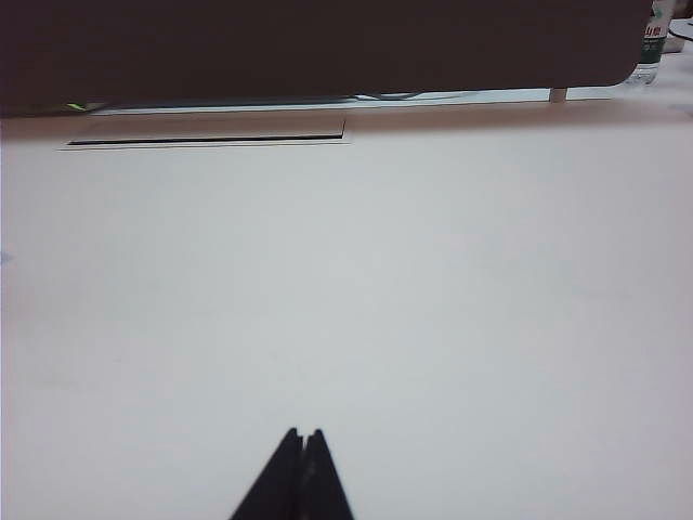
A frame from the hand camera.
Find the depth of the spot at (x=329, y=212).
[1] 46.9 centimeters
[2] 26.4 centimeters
1
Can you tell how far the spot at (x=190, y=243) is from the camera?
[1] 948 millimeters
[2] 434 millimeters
2
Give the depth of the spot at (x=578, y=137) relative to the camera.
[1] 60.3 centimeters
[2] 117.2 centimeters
1
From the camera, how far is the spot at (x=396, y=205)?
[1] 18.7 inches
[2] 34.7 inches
1
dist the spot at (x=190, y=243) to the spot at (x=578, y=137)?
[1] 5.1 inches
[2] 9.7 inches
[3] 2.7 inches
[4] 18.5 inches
4
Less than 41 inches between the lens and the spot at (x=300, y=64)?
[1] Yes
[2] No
1
